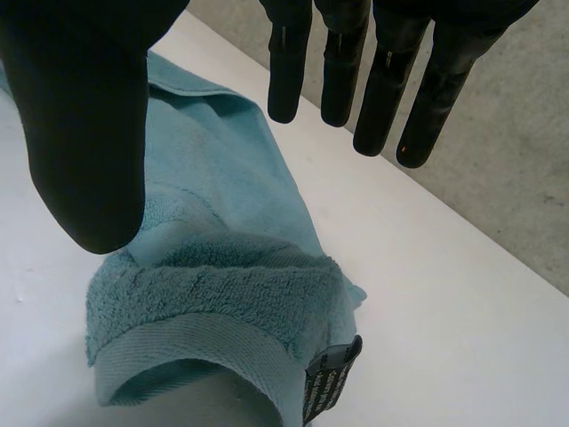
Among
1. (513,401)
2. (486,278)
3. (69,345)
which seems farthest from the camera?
(486,278)

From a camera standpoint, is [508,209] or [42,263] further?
[508,209]

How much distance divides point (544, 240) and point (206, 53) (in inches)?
27.15

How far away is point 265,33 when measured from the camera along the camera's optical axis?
74.5cm

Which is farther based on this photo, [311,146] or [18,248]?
[311,146]

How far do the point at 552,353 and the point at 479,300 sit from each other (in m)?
0.10

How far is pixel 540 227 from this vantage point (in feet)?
1.89

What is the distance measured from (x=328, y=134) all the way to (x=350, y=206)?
190 mm

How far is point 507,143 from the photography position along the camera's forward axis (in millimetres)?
569

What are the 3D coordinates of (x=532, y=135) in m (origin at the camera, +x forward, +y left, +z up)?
(0.549, -0.398, 0.119)

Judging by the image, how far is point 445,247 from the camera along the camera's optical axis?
527mm

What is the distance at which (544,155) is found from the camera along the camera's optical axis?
0.55 metres

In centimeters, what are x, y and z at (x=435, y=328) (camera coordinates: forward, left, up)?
(39.9, -17.6, -13.5)

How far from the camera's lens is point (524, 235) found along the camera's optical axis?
589 mm

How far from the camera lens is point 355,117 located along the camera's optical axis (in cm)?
68.2

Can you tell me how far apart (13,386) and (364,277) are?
1.067ft

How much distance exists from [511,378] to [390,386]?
0.17 metres

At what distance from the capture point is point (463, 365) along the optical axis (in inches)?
14.92

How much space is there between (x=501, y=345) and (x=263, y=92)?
0.54m

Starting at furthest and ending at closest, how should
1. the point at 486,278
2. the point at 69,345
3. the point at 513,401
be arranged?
1. the point at 486,278
2. the point at 513,401
3. the point at 69,345

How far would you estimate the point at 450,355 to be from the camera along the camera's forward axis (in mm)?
381

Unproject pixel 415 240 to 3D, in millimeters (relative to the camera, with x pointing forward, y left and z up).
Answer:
(505, -194, -43)

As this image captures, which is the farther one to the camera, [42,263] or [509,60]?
[509,60]
